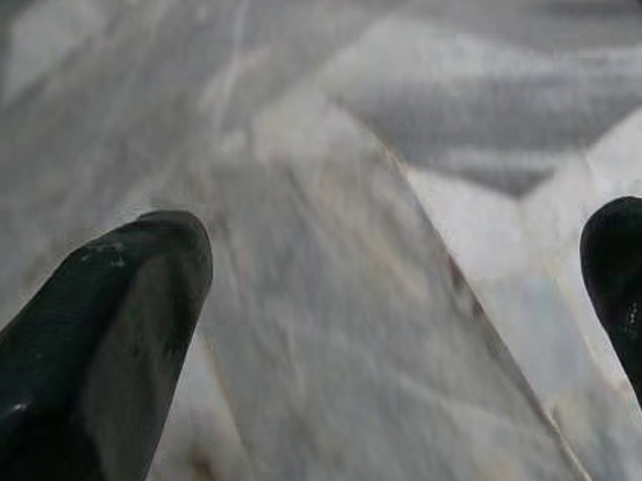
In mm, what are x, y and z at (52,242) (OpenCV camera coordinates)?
(-385, 2, 911)

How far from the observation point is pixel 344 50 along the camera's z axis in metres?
0.84

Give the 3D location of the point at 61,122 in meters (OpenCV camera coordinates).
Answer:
(-0.400, -0.183, 0.967)

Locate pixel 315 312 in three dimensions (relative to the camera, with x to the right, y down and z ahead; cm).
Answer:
(-0.5, 8.7, 75.0)

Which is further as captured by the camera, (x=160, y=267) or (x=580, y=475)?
(x=580, y=475)

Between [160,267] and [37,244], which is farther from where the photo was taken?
[37,244]

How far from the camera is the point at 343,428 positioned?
0.70 m

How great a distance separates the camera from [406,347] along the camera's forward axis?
2.303ft

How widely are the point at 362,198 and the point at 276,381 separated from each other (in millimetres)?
244

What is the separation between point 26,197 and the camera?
0.95 meters

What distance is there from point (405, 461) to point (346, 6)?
1.986 feet

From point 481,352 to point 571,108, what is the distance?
311mm

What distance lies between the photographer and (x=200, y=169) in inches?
33.98

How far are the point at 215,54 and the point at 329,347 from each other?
470 millimetres

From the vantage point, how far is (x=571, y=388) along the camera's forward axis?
0.63m

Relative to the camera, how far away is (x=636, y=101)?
2.263 feet

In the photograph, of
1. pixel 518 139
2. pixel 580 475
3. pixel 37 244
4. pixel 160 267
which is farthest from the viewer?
pixel 37 244

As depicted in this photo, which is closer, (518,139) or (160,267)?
(160,267)

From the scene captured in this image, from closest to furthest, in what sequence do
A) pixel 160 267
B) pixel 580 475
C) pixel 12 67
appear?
pixel 160 267 < pixel 580 475 < pixel 12 67

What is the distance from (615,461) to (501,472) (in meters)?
0.11

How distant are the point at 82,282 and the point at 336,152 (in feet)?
2.42

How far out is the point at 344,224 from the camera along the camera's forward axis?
2.518 ft

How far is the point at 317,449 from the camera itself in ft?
2.33
